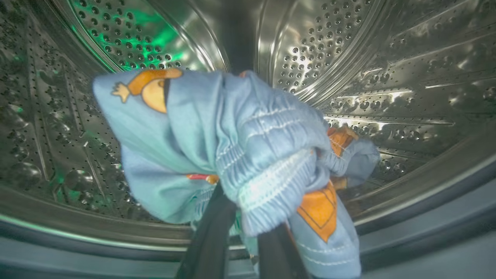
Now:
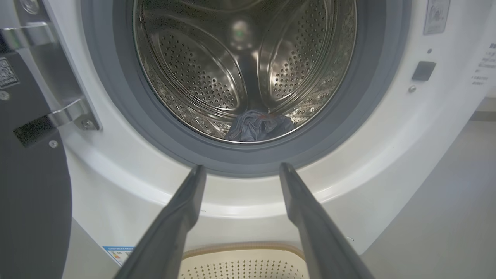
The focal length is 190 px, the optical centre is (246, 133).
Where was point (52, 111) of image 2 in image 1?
out of view
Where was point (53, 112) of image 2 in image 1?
out of view
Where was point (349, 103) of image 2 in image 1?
out of view
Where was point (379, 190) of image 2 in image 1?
out of view
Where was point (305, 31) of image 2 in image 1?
out of view
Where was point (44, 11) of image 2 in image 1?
out of view
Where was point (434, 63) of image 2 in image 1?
out of view
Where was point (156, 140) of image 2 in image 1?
out of view
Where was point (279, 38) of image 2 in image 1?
out of view
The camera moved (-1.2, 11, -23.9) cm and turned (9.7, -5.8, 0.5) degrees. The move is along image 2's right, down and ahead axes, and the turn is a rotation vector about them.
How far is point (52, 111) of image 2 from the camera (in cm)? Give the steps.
In image 1: out of view, so can't triangulate
Depth ≈ 17.5 cm
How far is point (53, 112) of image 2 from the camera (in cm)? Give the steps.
In image 1: out of view, so can't triangulate
Depth ≈ 17.5 cm
